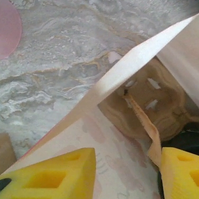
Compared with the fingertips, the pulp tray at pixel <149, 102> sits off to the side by 0.034 m right.
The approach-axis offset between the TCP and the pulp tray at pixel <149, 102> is 0.212 m.
